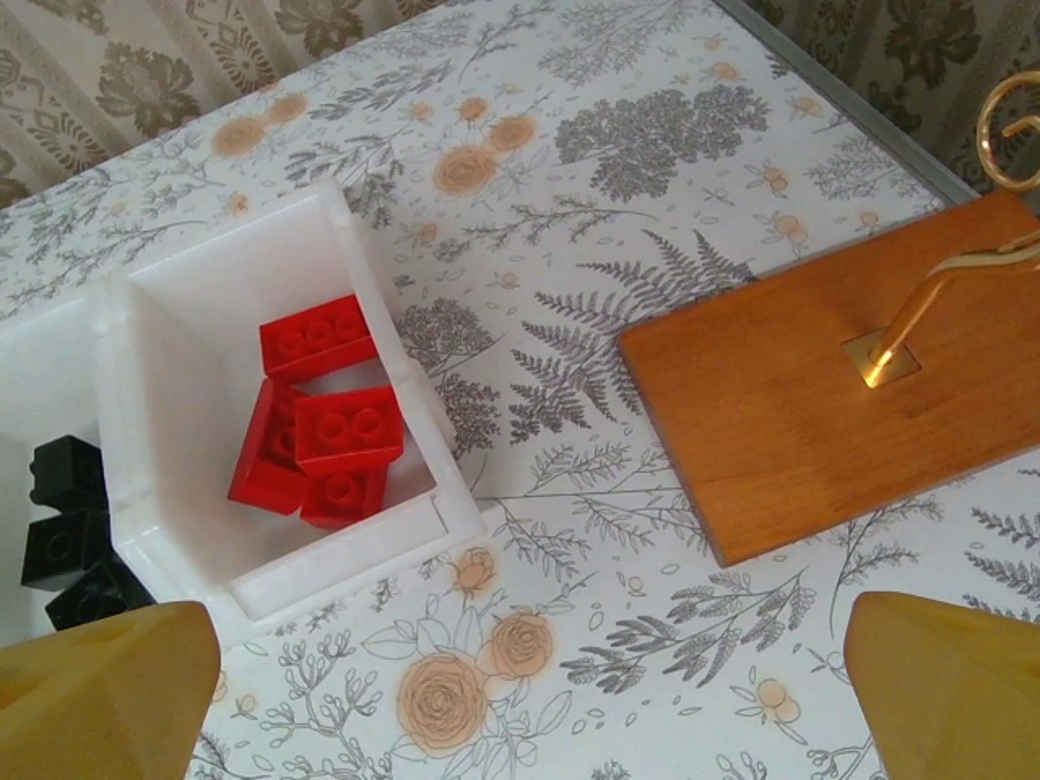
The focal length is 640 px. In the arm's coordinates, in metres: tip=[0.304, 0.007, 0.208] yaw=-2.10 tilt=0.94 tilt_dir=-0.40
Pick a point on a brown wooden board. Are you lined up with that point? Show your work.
Brown wooden board: at (829, 390)
Spot straight below the gripper: (615, 693)
Error right in the image: about 0.107 m
Error up in the image: about 0.120 m
Image right, in the arm's axes = (cos(yaw), sin(yaw)) = (cos(-2.10), sin(-2.10)) = (-0.505, -0.863)
Image up, in the arm's axes = (-sin(yaw), cos(yaw)) = (0.863, -0.505)
Move = error right * image right + error up * image up = 0.107 * (-0.505, -0.863) + 0.120 * (0.863, -0.505) = (0.050, -0.153) m
Target = tip + move = (0.304, 0.007) + (0.050, -0.153) = (0.354, -0.146) m
Distance to move = sqrt(0.050^2 + (-0.153)^2) = 0.161 m
Lined up (within 0.02 m)? 0.161 >= 0.02, so no
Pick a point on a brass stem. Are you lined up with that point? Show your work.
Brass stem: at (907, 316)
Spot straight below the gripper: (615, 693)
Error right in the image: about 0.131 m
Error up in the image: about 0.131 m
Image right, in the arm's axes = (cos(yaw), sin(yaw)) = (cos(-2.10), sin(-2.10)) = (-0.505, -0.863)
Image up, in the arm's axes = (-sin(yaw), cos(yaw)) = (0.863, -0.505)
Move = error right * image right + error up * image up = 0.131 * (-0.505, -0.863) + 0.131 * (0.863, -0.505) = (0.047, -0.179) m
Target = tip + move = (0.304, 0.007) + (0.047, -0.179) = (0.351, -0.172) m
Distance to move = sqrt(0.047^2 + (-0.179)^2) = 0.185 m
Lined up (within 0.02 m)? 0.185 >= 0.02, so no
